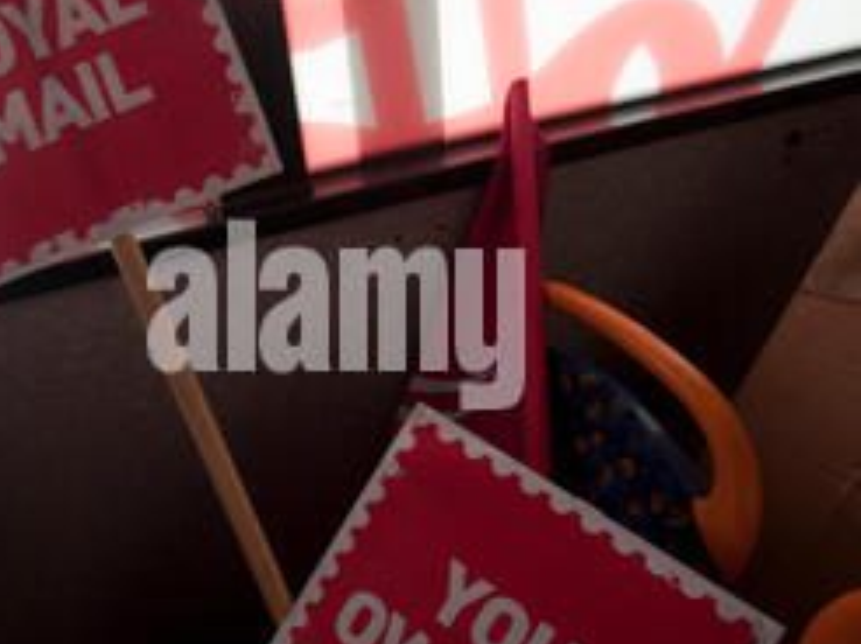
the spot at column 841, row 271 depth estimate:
179 centimeters.
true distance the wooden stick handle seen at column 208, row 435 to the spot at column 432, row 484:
27 centimeters.
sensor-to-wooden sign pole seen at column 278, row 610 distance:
127 centimeters.
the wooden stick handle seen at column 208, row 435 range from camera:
120 centimeters.
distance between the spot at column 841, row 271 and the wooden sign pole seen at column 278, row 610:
115 centimeters.
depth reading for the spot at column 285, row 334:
185 centimeters.
